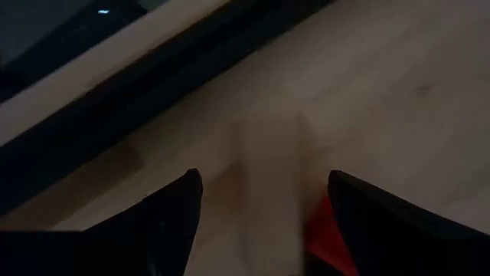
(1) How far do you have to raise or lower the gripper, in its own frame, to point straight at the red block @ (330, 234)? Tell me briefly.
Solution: 2.9 cm down.
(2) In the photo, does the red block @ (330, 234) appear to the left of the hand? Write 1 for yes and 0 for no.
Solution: 0
